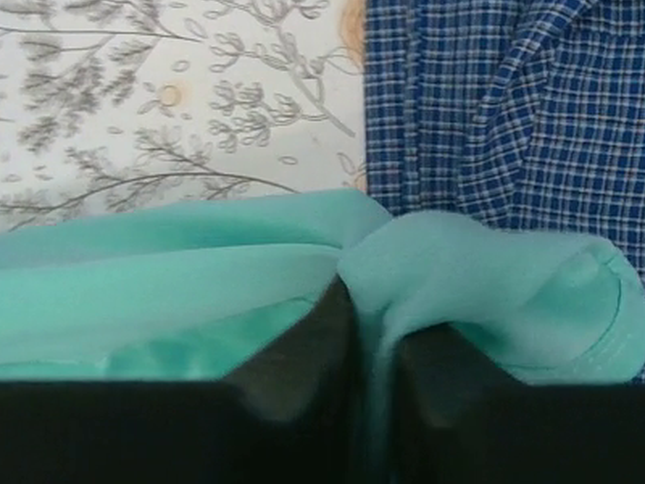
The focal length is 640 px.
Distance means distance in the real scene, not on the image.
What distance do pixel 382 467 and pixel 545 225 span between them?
0.15m

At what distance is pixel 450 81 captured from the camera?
236mm

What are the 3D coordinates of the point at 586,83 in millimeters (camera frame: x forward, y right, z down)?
(226, 99, -59)

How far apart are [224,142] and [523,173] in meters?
0.12

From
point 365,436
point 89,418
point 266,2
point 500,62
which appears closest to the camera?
point 89,418

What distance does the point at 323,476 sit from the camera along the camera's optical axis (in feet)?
0.26

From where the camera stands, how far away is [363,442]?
102mm

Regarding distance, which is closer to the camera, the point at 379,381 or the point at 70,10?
the point at 379,381

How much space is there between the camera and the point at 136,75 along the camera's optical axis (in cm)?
27.3

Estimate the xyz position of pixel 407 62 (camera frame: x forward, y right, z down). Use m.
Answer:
(0.245, 0.034, -0.071)

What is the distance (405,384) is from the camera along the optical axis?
0.09 m

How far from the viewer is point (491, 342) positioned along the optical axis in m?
0.11

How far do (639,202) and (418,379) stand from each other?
0.18 m

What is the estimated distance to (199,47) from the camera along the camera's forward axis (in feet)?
0.88

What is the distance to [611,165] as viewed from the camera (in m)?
0.22

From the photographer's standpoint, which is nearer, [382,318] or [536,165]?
[382,318]

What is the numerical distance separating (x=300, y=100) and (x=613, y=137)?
0.12m

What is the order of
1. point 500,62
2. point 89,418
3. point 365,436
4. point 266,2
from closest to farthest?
point 89,418, point 365,436, point 500,62, point 266,2

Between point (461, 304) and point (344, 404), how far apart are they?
2.7cm

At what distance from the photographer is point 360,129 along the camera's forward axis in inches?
10.14

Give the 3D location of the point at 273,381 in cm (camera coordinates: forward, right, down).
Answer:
(8.2, -0.6, 1.7)

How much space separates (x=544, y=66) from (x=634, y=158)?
1.86 inches

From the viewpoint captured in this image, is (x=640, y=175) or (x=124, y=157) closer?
(x=640, y=175)
